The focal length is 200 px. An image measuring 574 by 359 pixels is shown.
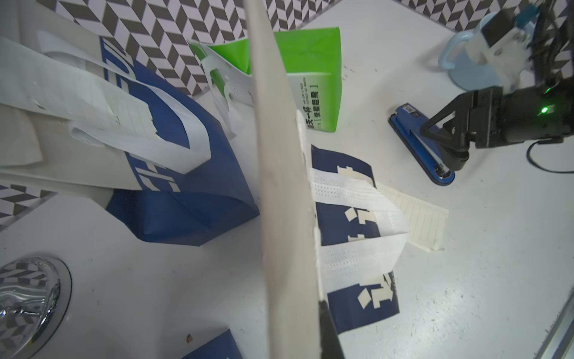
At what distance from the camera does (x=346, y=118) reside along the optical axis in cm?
41.8

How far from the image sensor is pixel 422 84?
43.7 centimetres

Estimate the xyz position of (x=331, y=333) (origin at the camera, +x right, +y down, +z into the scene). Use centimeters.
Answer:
(0.9, 4.6, 7.1)

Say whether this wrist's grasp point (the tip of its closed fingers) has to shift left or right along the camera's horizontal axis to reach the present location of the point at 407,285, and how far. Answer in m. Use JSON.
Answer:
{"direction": "right", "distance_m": 0.149}

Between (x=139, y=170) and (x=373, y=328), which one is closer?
(x=139, y=170)

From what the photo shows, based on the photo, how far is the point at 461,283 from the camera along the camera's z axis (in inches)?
11.48

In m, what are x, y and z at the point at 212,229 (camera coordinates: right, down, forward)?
(-0.134, 0.050, 0.291)

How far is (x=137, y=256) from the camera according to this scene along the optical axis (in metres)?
0.337

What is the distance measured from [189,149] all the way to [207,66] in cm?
21.9

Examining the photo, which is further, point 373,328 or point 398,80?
point 398,80

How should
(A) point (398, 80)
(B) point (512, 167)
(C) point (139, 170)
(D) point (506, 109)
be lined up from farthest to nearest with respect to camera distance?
(A) point (398, 80) → (B) point (512, 167) → (D) point (506, 109) → (C) point (139, 170)

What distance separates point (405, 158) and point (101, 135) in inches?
16.01

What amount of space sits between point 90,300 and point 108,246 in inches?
3.03

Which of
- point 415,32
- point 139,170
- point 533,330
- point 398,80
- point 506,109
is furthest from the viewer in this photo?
point 415,32

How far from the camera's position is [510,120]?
0.234 meters

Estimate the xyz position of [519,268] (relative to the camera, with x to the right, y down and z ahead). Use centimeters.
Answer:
(31.5, 10.3, 29.4)

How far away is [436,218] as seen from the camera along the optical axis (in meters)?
0.327

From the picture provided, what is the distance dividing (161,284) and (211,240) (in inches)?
3.78

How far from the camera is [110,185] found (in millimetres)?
147

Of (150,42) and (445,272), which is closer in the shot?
(445,272)

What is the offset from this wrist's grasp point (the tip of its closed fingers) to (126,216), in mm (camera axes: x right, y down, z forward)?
(-167, -30, 91)

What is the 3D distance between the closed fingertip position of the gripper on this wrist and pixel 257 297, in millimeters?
238

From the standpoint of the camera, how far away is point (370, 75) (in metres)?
0.460

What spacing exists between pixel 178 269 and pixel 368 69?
0.541 metres

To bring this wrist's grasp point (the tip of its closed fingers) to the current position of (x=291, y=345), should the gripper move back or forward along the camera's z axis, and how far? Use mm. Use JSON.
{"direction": "back", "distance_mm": 45}

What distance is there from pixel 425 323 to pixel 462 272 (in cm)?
9.2

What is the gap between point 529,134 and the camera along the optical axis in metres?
0.222
